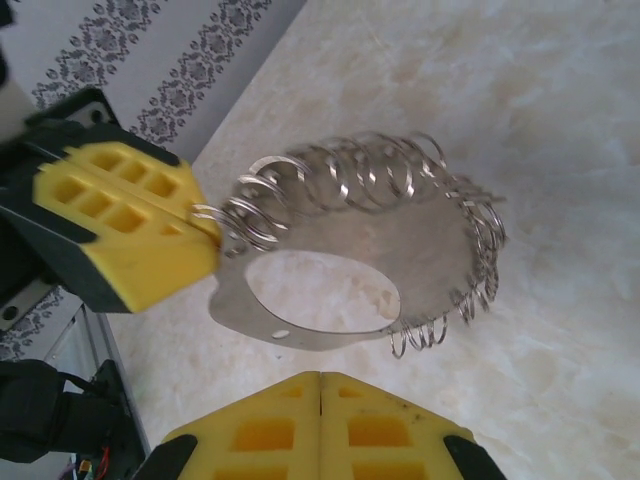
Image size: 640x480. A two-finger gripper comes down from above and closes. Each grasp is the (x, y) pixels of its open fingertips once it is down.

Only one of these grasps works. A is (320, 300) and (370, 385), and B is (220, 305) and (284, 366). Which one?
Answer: B

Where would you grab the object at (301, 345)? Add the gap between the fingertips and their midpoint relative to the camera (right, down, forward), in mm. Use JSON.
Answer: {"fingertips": [[219, 261], [275, 361]], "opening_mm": 81, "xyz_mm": [-37, 29, 192]}

